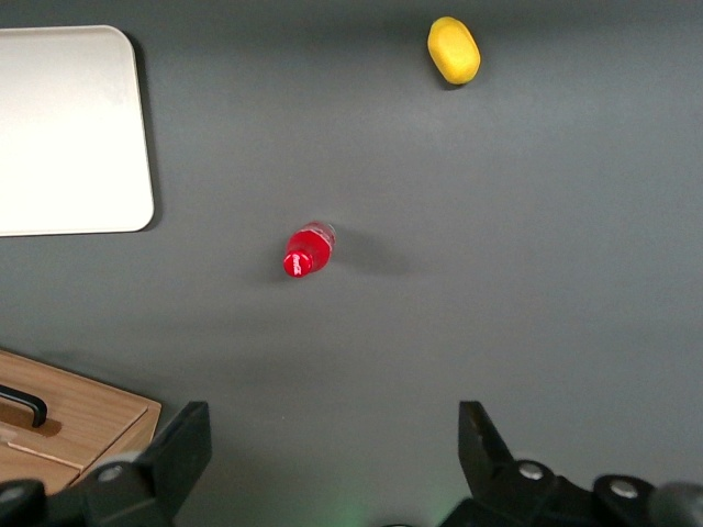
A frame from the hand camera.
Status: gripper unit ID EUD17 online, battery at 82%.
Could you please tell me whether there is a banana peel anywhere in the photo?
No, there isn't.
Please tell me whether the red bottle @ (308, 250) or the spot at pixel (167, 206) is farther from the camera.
The spot at pixel (167, 206)
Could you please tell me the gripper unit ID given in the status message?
It is EUD17.
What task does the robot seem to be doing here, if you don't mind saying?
Possibly picking up a tabletop object.
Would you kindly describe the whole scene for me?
The photo looks down on a plain grey surface with a small red bottle near the middle and a yellow, lemon-like object towards the top right. A white tray-like panel with rounded corners is at the upper left, and part of a wooden piece with a black handle is at the lower left. Two dark gripper fingers reach in from the bottom edge.
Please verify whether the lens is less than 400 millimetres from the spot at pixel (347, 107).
No
